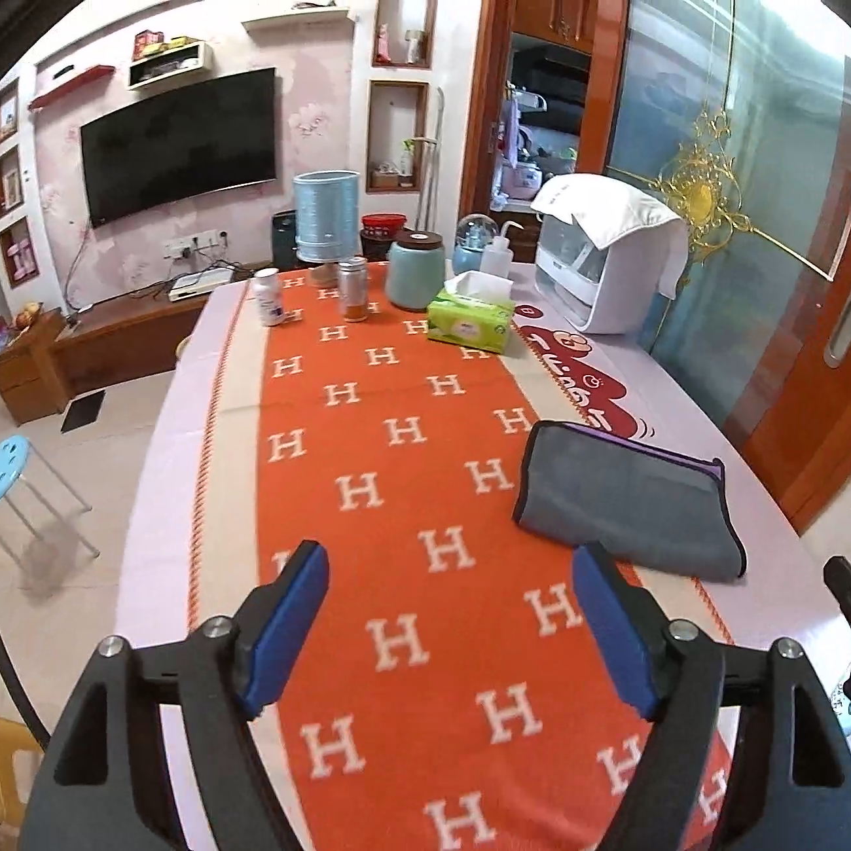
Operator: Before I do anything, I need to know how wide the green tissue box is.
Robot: 3.3 inches.
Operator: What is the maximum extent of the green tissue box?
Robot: 5.2 inches.
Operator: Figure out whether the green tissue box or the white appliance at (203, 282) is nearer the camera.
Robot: The green tissue box.
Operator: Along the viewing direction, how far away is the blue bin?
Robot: 25.2 inches.
